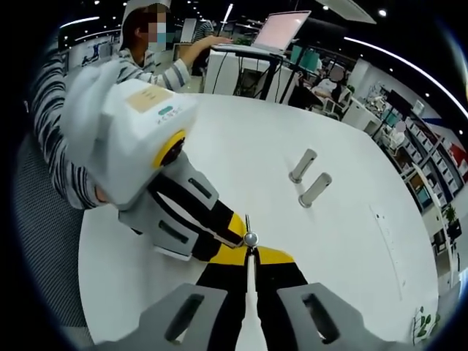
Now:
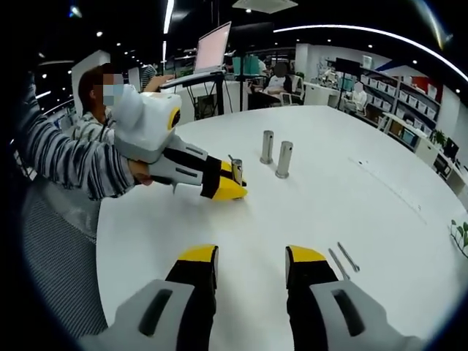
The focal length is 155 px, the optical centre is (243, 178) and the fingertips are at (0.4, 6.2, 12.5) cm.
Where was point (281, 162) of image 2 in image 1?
[311, 191]
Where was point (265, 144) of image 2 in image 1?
[302, 162]
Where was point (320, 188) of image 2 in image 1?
[334, 232]
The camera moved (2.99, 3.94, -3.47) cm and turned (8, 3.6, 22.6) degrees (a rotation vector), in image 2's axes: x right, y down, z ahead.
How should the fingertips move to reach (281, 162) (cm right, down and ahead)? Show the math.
Same point in image 1: (311, 191)
Lens distortion: small
Without the rotation = (311, 191) rotated by (-8, -3.6, -22.6) degrees = (304, 187)
Disparity in y = 187 - 162 = 25 px
Pixels from centre = 187 - 178 = 9 px
Depth = (focal length * move down - pixels from centre * move ahead) / disparity = (155 * 3.94 - 9 * (-3.47)) / 25 = (610.7 - (-31.23)) / 25 = 641.93 / 25 = 25.7 cm
Right of the camera ≈ 6.5 cm
Down from the camera ≈ -2.8 cm
From the fingertips = (right, down, depth) - fingertips = (6.5, -2.8, 25.7) - (0.4, 6.2, 12.5) = (6.1, -9.0, 13.2) cm
Would the fingertips close on that exact spot? no
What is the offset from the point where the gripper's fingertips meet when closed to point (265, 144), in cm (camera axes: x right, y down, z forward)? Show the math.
Same point in image 1: (302, 162)
Lens distortion: small
Without the rotation = (302, 162) rotated by (-8, -3.6, -22.6) degrees = (284, 164)
Disparity in y = 164 - 144 = 20 px
Pixels from centre = 164 - 178 = -14 px
Depth = (focal length * move down - pixels from centre * move ahead) / disparity = (155 * 3.94 - (-14) * (-3.47)) / 20 = (610.7 - 48.58) / 20 = 562.12 / 20 = 28.1 cm
Right of the camera ≈ 4.0 cm
Down from the camera ≈ -6.4 cm
From the fingertips = (right, down, depth) - fingertips = (4.0, -6.4, 28.1) - (0.4, 6.2, 12.5) = (3.6, -12.6, 15.6) cm
Would the fingertips close on that exact spot? no
